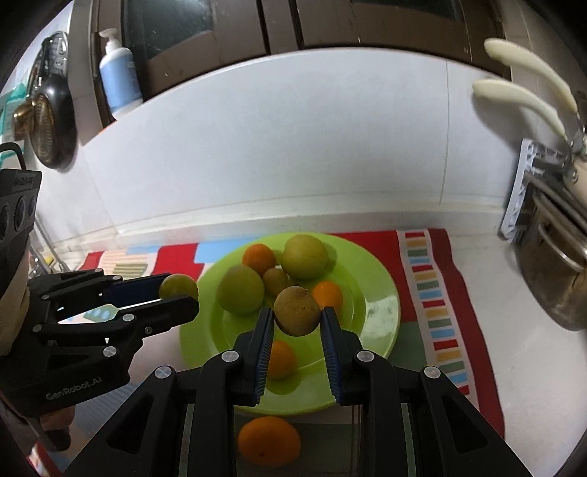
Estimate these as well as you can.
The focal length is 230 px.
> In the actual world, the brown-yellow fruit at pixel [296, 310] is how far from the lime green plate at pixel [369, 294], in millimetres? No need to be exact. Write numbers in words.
One hundred twenty-three millimetres.
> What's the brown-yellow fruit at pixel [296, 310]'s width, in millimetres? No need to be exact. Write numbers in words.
Twenty-three millimetres.
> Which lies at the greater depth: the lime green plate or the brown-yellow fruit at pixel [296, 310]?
The lime green plate.
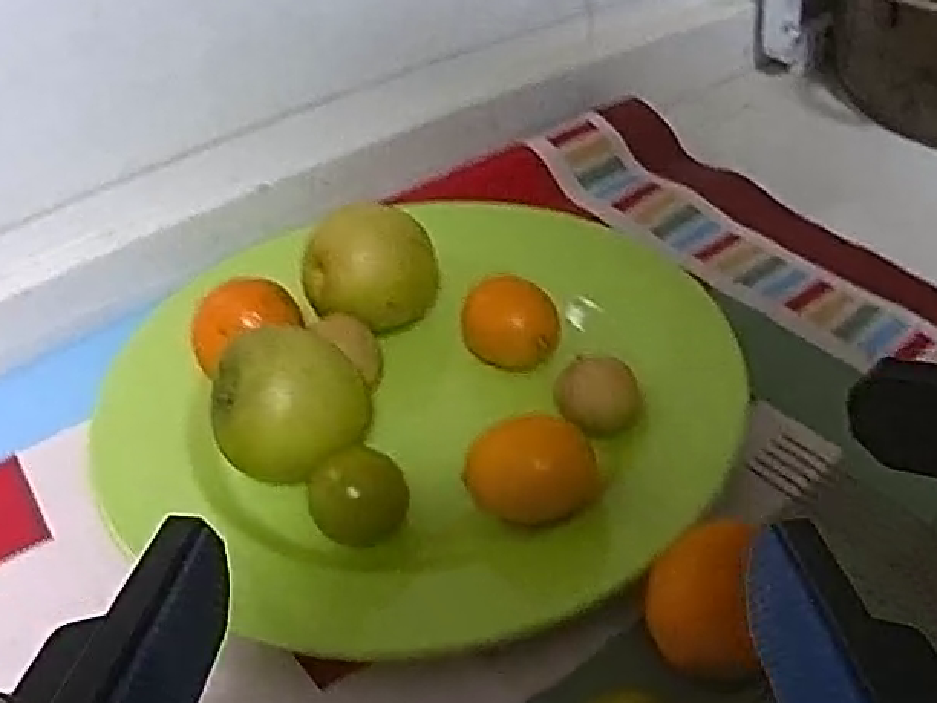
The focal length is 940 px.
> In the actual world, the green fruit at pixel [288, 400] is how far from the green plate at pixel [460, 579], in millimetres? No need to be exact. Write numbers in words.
Seventy-four millimetres.
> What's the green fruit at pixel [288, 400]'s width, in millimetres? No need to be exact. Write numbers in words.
Forty-eight millimetres.
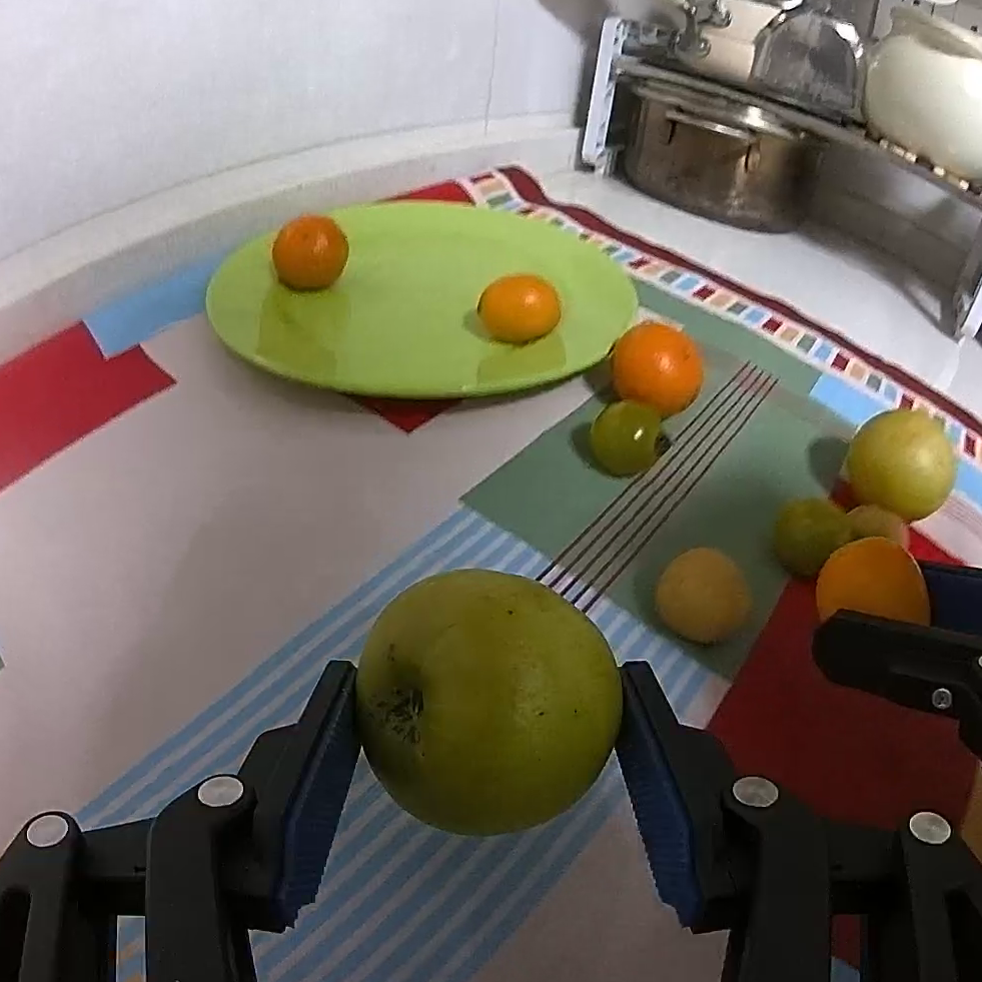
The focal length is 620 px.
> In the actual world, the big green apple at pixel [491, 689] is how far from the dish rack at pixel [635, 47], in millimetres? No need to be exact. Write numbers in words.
Six hundred seventeen millimetres.
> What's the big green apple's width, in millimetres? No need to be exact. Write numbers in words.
Forty-five millimetres.
